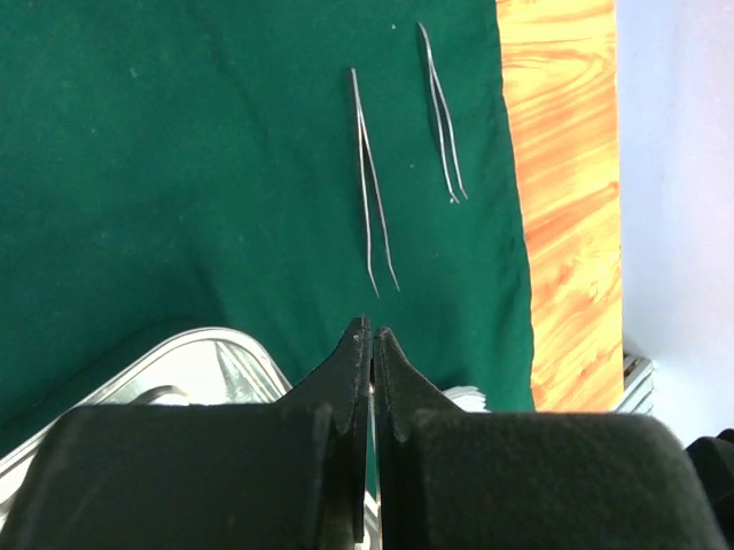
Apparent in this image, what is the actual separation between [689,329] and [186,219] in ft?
1.78

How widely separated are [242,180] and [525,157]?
214mm

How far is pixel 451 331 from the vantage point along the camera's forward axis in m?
0.30

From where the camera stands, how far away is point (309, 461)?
0.114 feet

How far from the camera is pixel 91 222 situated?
0.17 meters

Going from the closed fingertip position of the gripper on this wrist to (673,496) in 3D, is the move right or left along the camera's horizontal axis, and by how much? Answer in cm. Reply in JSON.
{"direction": "right", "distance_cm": 2.1}

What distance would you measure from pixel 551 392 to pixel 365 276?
0.840 ft

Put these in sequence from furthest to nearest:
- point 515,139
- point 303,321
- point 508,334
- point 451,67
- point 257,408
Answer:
point 508,334 > point 515,139 > point 451,67 > point 303,321 > point 257,408

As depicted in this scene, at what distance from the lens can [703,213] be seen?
431mm

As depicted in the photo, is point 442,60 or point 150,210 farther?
point 442,60

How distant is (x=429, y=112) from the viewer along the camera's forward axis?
25.6 centimetres

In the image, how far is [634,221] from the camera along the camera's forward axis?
0.48m

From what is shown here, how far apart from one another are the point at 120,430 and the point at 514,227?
31.1 centimetres

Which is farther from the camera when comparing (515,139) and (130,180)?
(515,139)

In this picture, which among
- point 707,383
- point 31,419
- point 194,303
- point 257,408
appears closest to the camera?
point 257,408

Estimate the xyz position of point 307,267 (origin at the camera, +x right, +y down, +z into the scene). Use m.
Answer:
(-0.034, -0.006, 0.231)

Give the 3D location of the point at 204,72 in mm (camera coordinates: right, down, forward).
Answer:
(-70, -86, 184)

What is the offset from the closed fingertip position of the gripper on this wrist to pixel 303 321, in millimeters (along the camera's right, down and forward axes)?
(-36, 4, 86)

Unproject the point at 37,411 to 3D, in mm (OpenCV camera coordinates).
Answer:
(-127, 50, 167)

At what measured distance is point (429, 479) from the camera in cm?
3.2

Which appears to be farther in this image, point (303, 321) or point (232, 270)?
point (303, 321)

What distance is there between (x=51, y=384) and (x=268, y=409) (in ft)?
0.61

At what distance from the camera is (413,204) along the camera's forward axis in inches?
10.35

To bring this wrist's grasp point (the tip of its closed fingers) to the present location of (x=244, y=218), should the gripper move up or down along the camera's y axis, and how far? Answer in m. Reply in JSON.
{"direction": "up", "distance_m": 0.047}

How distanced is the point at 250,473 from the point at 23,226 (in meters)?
0.18

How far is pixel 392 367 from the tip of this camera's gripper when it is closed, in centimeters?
4.7

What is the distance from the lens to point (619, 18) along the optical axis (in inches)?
16.00
